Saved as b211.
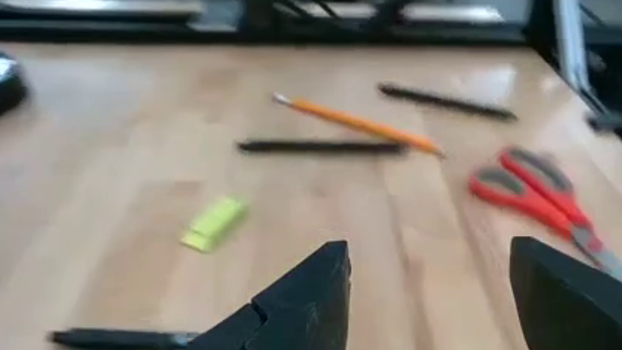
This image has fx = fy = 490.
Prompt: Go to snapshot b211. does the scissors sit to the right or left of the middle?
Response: right

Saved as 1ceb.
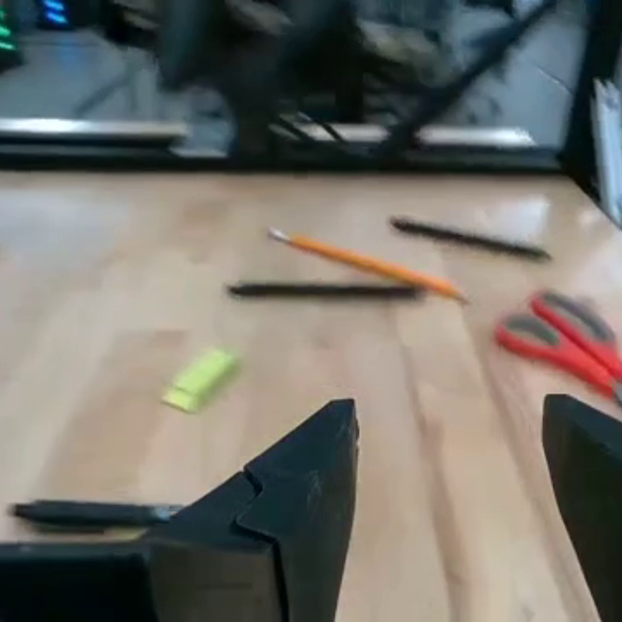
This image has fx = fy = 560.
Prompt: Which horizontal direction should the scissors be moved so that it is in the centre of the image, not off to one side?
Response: left

